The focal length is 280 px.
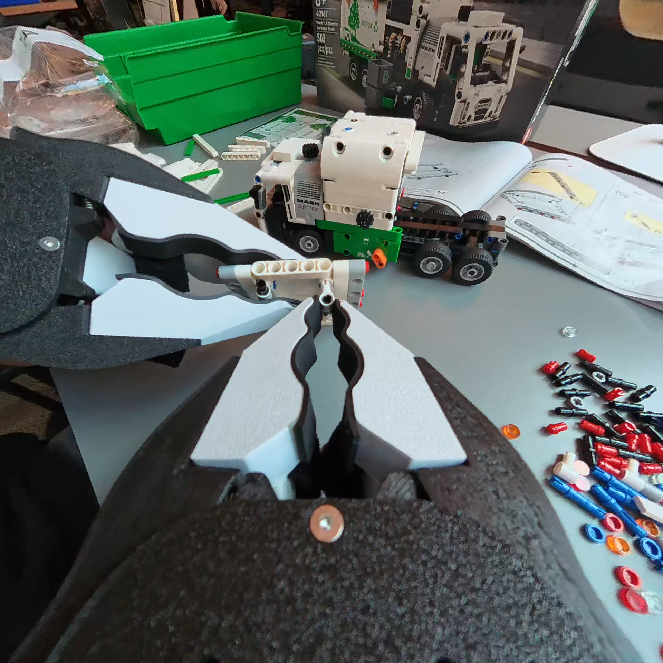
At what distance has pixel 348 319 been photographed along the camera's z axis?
116 mm

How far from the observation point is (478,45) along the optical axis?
1.064 ft

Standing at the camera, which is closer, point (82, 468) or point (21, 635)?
point (21, 635)

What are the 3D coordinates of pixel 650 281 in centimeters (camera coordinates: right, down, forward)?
(26.3, -4.1, 22.9)

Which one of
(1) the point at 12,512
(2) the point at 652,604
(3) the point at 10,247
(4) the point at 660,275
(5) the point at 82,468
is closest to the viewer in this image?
(3) the point at 10,247

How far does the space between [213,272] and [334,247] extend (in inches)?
4.60

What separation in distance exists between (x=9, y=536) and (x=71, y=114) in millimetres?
504

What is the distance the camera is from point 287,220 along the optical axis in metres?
0.248

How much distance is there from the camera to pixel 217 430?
0.231ft

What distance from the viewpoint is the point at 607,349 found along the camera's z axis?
196 mm

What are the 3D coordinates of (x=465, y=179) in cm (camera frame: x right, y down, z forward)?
(14.7, -16.7, 30.5)

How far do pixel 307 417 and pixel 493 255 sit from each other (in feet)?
0.735

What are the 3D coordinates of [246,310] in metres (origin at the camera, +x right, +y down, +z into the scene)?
(-0.041, -0.010, 0.134)

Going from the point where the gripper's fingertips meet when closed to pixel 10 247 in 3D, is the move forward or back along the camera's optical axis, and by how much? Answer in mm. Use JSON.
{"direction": "back", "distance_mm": 52}

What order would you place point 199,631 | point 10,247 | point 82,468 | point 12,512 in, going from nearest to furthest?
point 199,631, point 10,247, point 12,512, point 82,468

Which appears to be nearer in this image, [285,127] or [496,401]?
[496,401]

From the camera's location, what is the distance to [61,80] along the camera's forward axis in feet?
1.223

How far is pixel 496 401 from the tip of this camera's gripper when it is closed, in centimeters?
12.4

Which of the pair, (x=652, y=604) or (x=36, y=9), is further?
(x=36, y=9)

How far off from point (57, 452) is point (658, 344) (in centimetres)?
52.0

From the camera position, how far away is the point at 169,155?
41.0cm

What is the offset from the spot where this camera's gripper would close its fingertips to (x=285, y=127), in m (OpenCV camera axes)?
(-0.074, -0.317, 0.301)

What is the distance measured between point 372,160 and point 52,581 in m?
0.342

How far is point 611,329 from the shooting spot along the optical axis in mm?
206

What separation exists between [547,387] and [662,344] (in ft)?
0.323

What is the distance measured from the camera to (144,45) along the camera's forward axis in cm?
48.1

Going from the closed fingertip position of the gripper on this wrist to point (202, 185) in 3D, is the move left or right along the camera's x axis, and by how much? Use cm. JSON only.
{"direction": "left", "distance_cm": 15.7}
